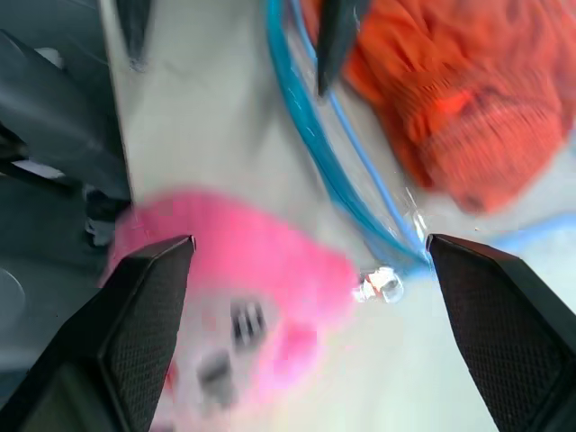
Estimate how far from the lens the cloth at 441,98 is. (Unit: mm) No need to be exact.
188 mm
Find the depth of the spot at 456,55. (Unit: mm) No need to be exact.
204 mm
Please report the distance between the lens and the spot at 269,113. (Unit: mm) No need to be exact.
223 mm
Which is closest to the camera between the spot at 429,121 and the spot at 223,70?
the spot at 429,121
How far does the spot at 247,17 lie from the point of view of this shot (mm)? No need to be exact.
245 mm
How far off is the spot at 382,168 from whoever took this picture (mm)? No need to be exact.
213 mm
